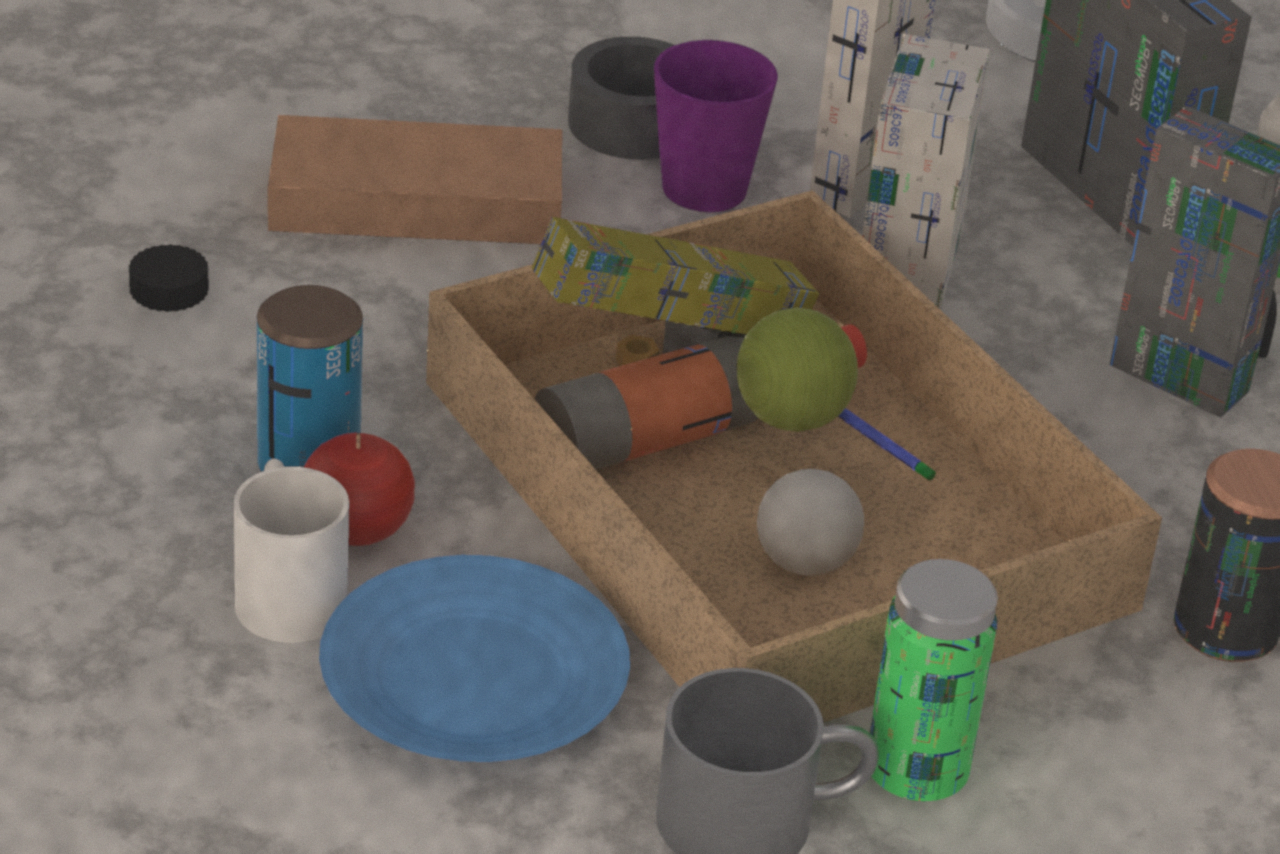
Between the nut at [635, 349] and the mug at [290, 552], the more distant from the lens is the nut.
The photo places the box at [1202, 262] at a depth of 6.8 feet.
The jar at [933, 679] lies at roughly 5.7 feet from the camera.
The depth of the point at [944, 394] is 6.8 feet.
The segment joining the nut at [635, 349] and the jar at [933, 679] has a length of 1.5 feet.
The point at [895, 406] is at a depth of 6.9 feet.
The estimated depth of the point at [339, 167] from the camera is 7.3 feet.
